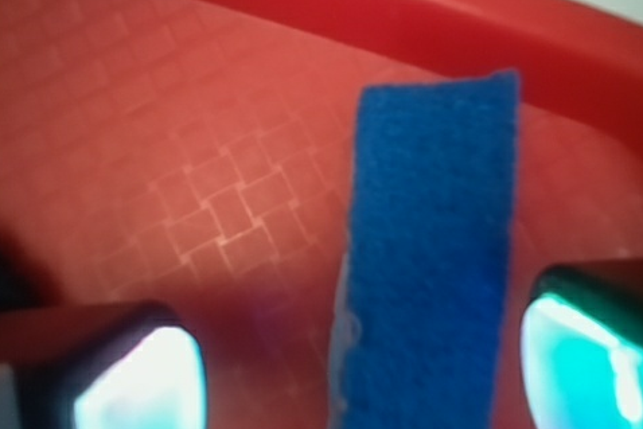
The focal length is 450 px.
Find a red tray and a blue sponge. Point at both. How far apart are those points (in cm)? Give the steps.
Red tray: at (158, 117), depth ≈ 8.7 cm
Blue sponge: at (421, 303), depth ≈ 7.1 cm
Offset in the image plane ≈ 5.9 cm
Depth offset = 8.7 - 7.1 = 1.6 cm
Straight-line distance = sqrt(offset in the image plane^2 + depth offset^2) = sqrt(5.9^2 + 1.6^2) = 6.1 cm
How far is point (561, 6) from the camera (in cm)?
7.9
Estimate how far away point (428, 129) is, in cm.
7.5
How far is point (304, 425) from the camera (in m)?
0.08
